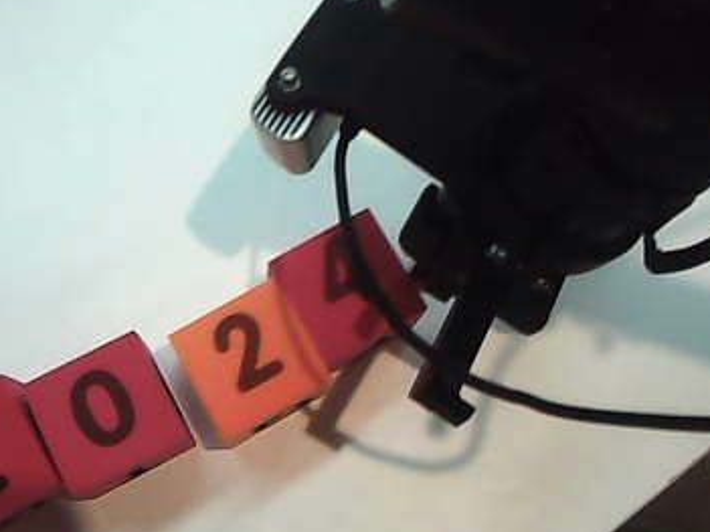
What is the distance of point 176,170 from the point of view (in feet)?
1.466

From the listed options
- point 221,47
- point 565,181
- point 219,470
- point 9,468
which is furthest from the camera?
point 221,47

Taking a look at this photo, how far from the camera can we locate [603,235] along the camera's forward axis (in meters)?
0.290

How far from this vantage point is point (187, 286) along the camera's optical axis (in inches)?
17.03

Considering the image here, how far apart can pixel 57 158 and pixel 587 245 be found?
26.7cm

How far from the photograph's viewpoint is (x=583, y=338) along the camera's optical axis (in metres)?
0.443

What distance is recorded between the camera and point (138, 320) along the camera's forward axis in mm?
426

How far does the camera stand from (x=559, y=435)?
430 mm

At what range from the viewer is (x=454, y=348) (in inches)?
11.41

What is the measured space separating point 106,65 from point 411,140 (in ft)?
0.720

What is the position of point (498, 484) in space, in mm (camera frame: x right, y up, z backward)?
(65, -99, -422)

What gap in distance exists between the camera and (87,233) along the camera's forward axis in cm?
43.5

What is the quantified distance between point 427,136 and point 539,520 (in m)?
0.204

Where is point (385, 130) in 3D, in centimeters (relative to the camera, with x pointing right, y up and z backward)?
(1.0, 4.5, -30.4)

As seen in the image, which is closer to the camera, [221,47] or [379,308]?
[379,308]

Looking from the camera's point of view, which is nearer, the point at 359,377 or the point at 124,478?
the point at 124,478

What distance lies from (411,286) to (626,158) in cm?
13.9

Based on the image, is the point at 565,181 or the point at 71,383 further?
the point at 71,383

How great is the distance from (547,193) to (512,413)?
0.174 m

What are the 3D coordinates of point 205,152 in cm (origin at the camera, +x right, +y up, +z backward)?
(-7.4, 5.6, -45.1)

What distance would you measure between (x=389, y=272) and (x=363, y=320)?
0.076ft

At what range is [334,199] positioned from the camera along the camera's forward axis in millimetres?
450

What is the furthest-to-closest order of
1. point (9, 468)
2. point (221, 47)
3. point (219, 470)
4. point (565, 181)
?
point (221, 47) > point (219, 470) > point (9, 468) > point (565, 181)
